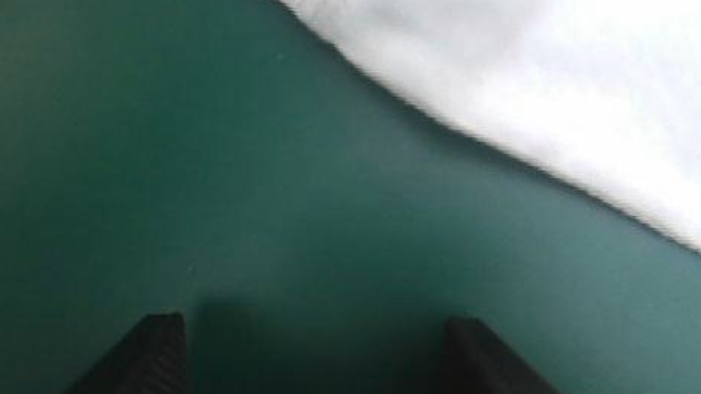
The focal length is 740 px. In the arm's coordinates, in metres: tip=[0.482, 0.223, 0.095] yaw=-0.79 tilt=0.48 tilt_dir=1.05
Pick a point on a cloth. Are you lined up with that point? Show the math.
Cloth: at (576, 5)
Spot straight below the gripper: (314, 369)
Gap right in the picture ~ 0.039 m
Gap up in the picture ~ 0.057 m
Picture right, in the arm's axes = (cos(yaw), sin(yaw)) = (cos(-0.79), sin(-0.79)) = (0.704, -0.710)
Picture up, in the arm's axes = (-sin(yaw), cos(yaw)) = (0.710, 0.704)
Move = gap right * picture right + gap up * picture up = 0.039 * (0.704, -0.710) + 0.057 * (0.710, 0.704) = (0.068, 0.012) m
Target = tip + move = (0.482, 0.223) + (0.068, 0.012) = (0.550, 0.235) m
Distance to move = sqrt(0.068**2 + 0.012**2) = 0.069 m
Lined up (within 0.02 m)? 0.069 >= 0.02, so no
